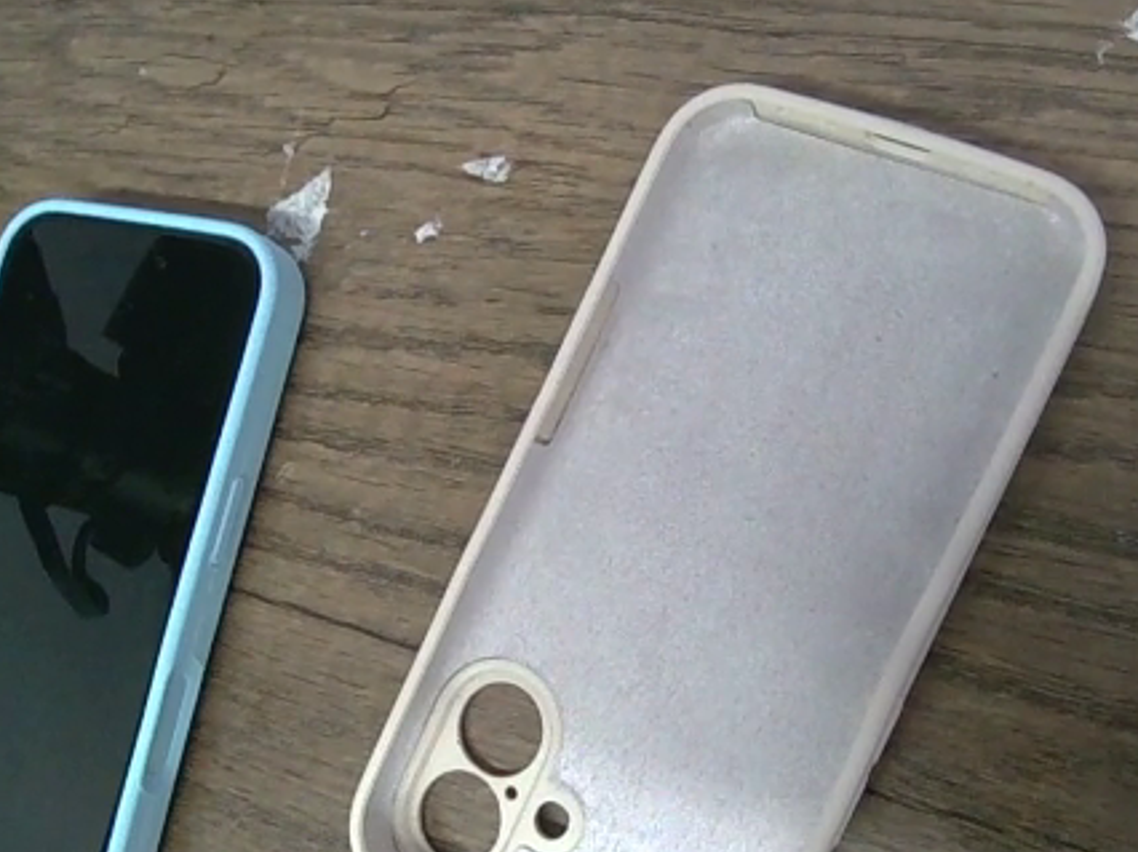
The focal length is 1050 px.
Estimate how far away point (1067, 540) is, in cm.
16.1
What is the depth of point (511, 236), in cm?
19.8
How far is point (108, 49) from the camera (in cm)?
23.7
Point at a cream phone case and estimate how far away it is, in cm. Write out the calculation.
Pixel: (826, 327)
Endpoints: (509, 460), (922, 655)
Size in pixels = sqrt((922 - 509)**2 + (655 - 460)**2) = 457 px
Real size ~ 7.5 cm
Distance from the camera = focal length * real size / size in pixels = 1050 * 7.5 / 457 = 17.2 cm
